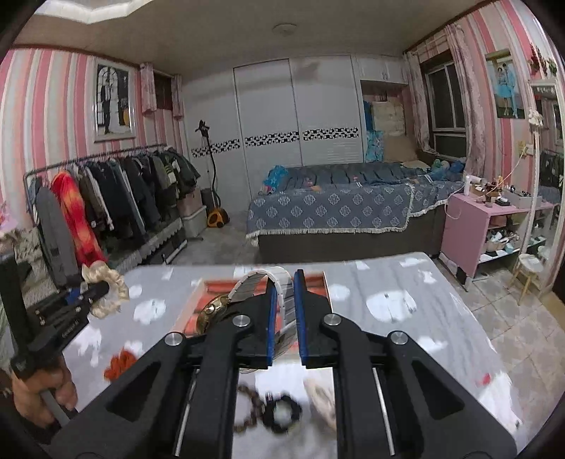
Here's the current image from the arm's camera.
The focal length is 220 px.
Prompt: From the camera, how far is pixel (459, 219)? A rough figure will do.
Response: About 1.3 m.

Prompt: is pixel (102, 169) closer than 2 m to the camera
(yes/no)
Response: Yes.

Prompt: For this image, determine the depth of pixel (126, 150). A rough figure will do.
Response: About 1.7 m.

